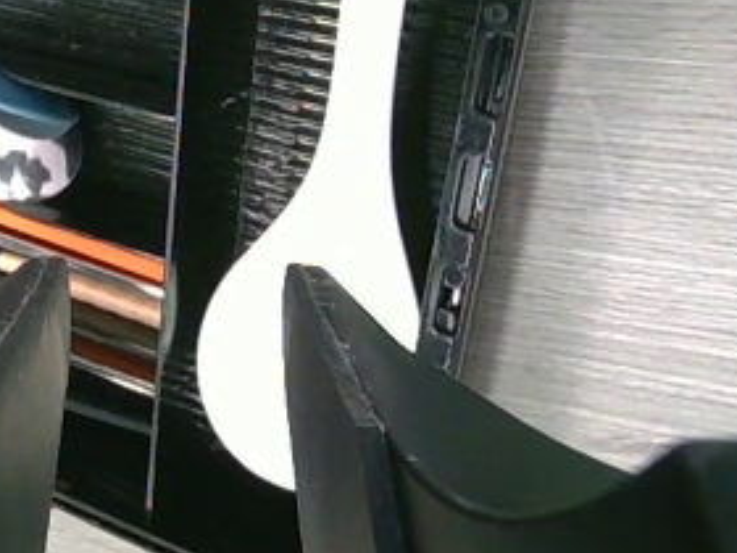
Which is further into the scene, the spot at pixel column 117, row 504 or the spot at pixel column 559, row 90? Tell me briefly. Probably the spot at pixel column 117, row 504.
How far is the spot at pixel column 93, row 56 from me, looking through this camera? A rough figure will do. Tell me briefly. I'd estimate 30 cm.
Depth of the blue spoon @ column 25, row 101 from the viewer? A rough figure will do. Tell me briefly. The camera is 28 cm from the blue spoon @ column 25, row 101.
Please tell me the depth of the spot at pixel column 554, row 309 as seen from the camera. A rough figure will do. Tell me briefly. It's about 30 cm away.
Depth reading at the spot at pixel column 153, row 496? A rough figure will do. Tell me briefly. Roughly 31 cm from the viewpoint.
